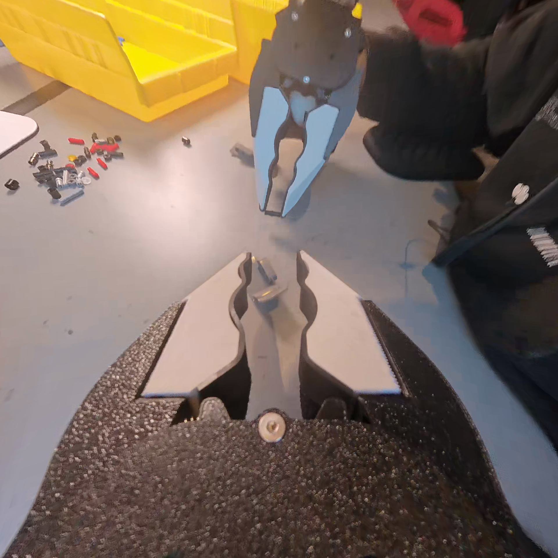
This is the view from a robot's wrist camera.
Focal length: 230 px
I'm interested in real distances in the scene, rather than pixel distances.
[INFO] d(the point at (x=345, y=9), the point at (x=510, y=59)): 0.221 meters
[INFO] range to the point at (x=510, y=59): 0.258 meters
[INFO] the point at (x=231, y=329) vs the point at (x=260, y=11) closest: the point at (x=231, y=329)
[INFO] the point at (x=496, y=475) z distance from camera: 0.149 meters
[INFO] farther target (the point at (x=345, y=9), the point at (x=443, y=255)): the point at (x=443, y=255)
